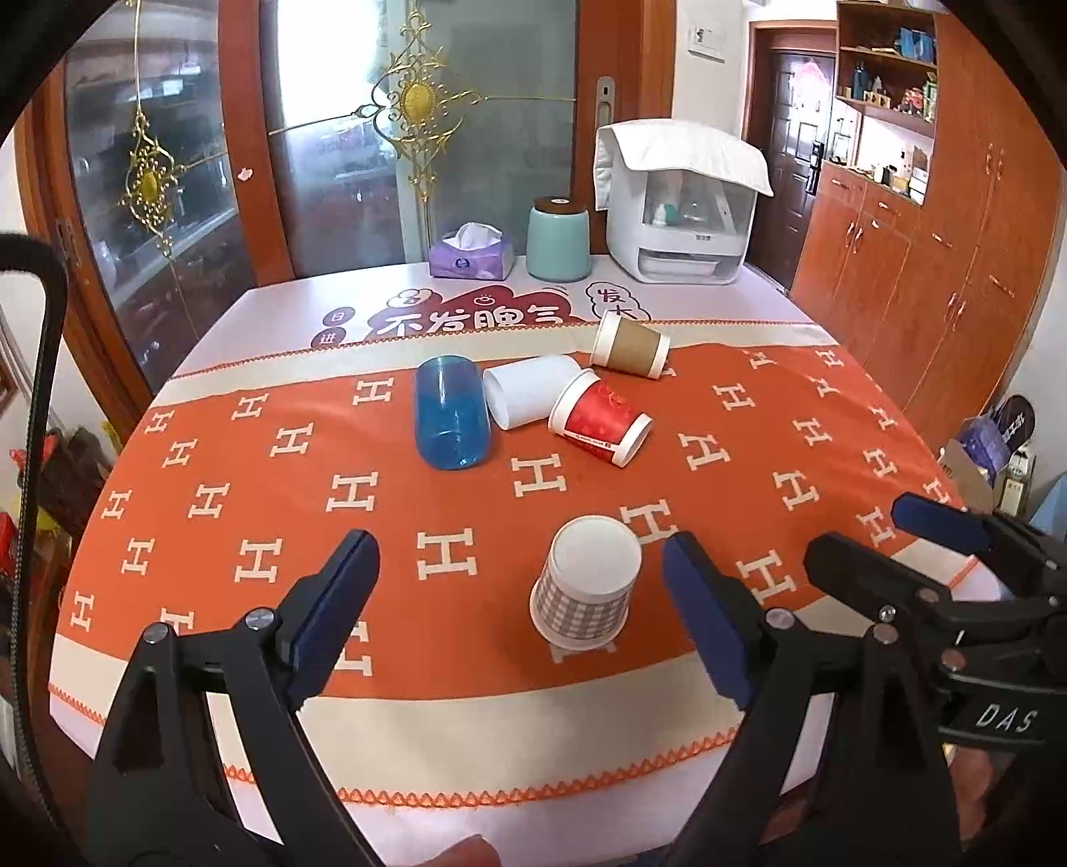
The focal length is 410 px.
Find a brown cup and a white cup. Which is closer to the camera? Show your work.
Brown cup: at (631, 347), depth: about 46.2 cm
White cup: at (527, 397), depth: about 39.7 cm
Comparison: 39.7 < 46.2
Closer to the camera: white cup
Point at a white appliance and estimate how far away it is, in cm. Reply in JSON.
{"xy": [677, 214], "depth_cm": 62.5}
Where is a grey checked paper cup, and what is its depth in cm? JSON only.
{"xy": [587, 587], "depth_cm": 21.6}
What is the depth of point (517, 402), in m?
0.394
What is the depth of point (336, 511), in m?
0.346
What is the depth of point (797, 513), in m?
0.340
